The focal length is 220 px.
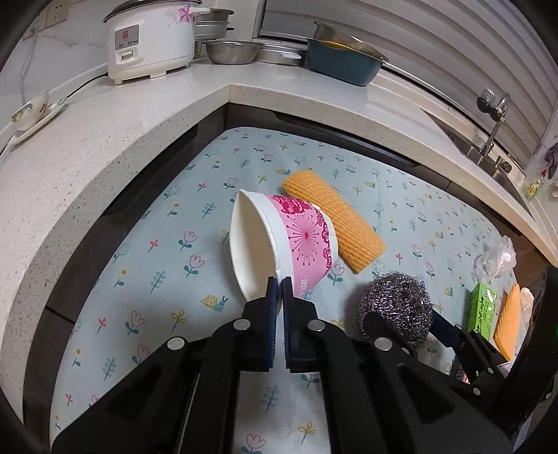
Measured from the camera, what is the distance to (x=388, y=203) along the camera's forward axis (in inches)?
11.16

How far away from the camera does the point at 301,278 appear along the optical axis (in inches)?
5.59

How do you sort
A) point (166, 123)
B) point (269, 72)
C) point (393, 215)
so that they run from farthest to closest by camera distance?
point (269, 72), point (393, 215), point (166, 123)

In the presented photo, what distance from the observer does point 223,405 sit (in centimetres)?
4.1

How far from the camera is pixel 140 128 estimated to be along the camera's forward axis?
190 mm

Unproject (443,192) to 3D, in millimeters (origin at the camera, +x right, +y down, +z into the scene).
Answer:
(345, -72, 352)

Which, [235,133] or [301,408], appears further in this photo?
[235,133]

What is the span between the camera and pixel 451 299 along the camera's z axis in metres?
0.192

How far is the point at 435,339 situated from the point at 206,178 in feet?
1.094

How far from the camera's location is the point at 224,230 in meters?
0.214

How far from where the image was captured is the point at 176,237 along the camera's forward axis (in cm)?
19.9

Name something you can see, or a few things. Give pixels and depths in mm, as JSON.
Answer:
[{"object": "paper cup", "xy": [282, 244], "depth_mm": 129}, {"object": "flowered cloth", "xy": [167, 244], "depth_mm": 192}]

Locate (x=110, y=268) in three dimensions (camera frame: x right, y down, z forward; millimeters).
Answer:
(-167, 41, 161)

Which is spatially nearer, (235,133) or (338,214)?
(338,214)

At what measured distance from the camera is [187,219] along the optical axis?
8.49 inches

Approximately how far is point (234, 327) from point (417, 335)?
142mm

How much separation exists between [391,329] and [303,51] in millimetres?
759

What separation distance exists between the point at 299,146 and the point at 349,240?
20.5 centimetres
